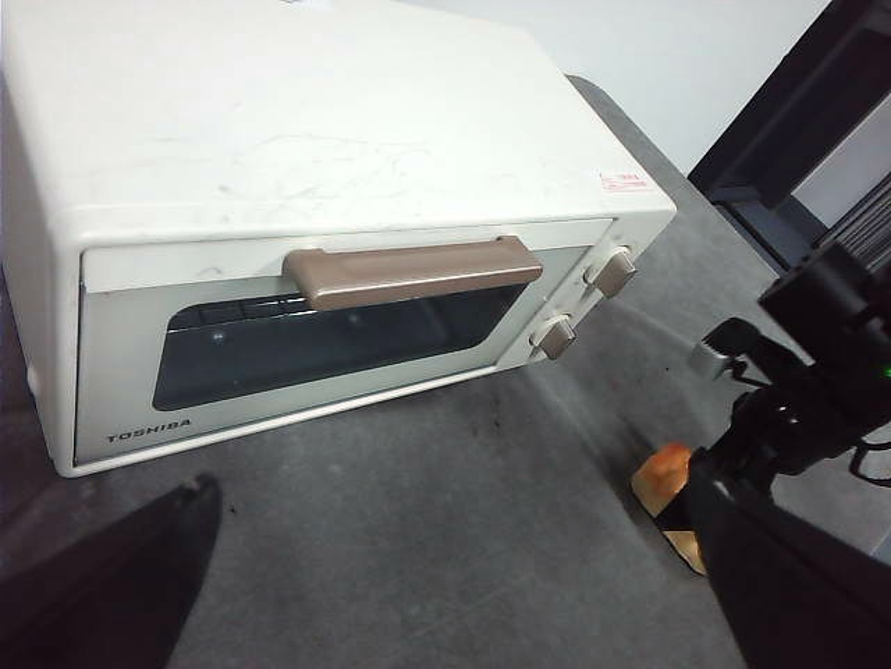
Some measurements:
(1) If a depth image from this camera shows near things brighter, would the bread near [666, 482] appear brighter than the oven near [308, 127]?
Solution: no
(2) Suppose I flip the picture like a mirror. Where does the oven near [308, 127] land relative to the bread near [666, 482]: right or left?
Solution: right
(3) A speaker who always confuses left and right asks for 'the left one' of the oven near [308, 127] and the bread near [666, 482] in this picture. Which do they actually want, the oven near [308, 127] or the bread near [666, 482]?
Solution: the bread
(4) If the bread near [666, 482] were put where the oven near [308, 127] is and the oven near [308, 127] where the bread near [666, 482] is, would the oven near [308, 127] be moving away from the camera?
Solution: yes
